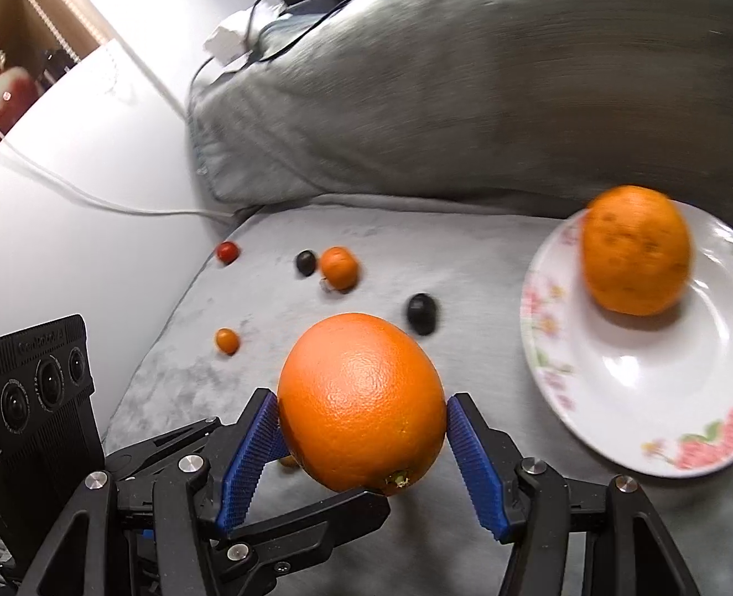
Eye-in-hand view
depth from camera for pixel (296,141)
a) 13.1 inches b) 8.7 inches
a)
Estimate the real-world distance between pixel (296,141) and pixel (511,381).
a) 38.4 inches b) 17.8 inches c) 26.1 inches d) 12.1 inches
d)
Is the gap between the camera and pixel (172,456) smaller than 8 inches?
a) Yes b) No
a)
How far back from the lens is pixel (511,381)?
a) 7.2 inches b) 61.9 inches c) 30.3 inches d) 14.8 inches
a)
Where along the depth axis is pixel (172,376), counting from the camera?
a) 85.5 inches b) 46.6 inches c) 13.8 inches d) 25.4 inches
c)
Guess how far pixel (429,421) is from the lens.
a) 4.0 inches b) 1.6 inches c) 2.6 inches
a)
how far apart pixel (172,456) and pixel (172,376)
a) 10.3 inches b) 14.5 inches c) 7.4 inches d) 5.2 inches
a)
